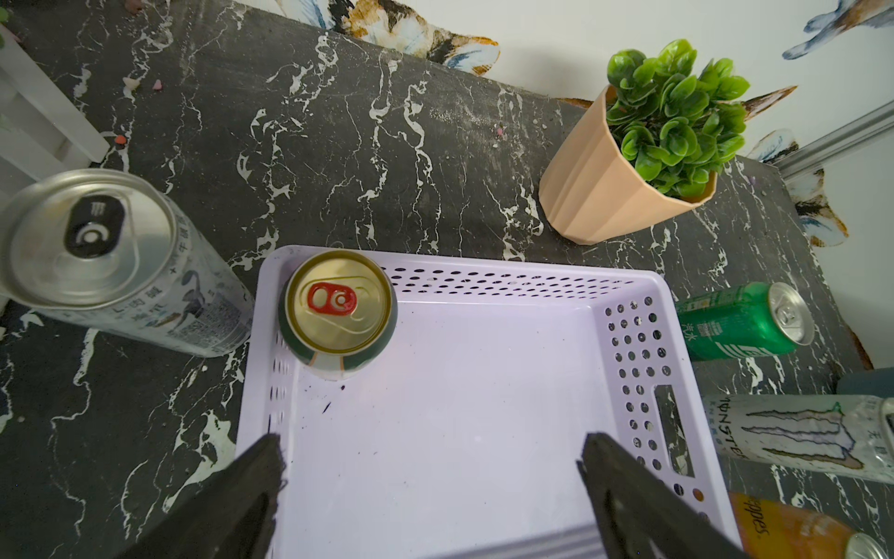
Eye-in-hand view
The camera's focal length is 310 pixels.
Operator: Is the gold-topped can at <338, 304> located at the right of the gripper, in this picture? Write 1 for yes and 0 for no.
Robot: 0
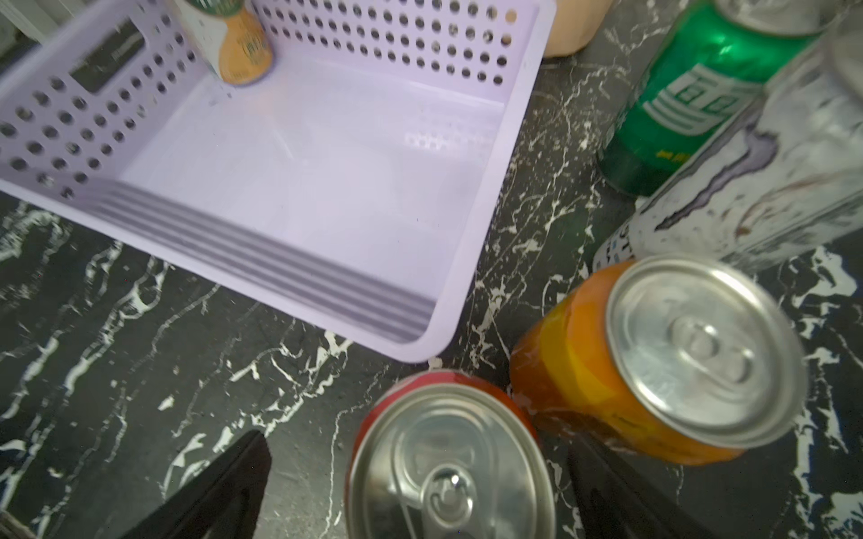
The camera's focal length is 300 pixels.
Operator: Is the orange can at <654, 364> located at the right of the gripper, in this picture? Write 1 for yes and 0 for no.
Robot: 1
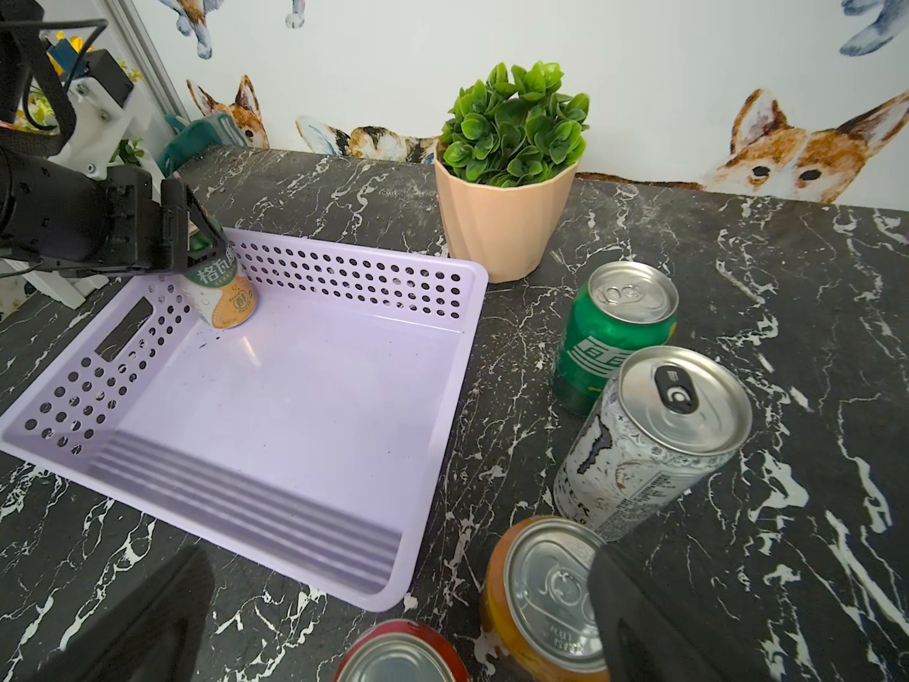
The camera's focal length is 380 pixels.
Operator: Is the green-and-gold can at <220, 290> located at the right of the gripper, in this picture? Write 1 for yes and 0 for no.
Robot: 0
